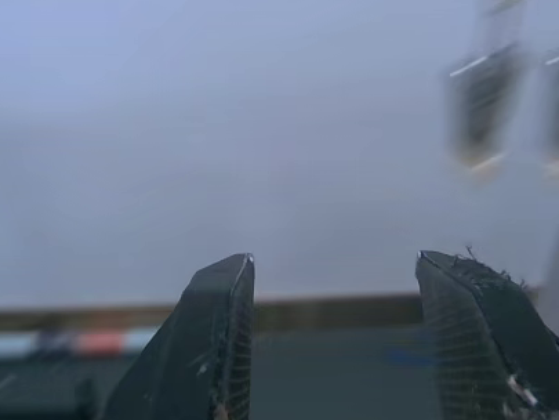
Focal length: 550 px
The z-distance from the camera to the spot at pixel (548, 377) is 6 cm.
The vector from the spot at pixel (195, 368) to the spot at pixel (548, 377) has a length of 4 cm.
The distance between the camera and the spot at pixel (195, 368) comes out to 6 cm.
The picture puts the spot at pixel (180, 359) at a depth of 7 cm.
The distance separating the spot at pixel (472, 329) and the spot at pixel (498, 399) is roughly 1 cm.
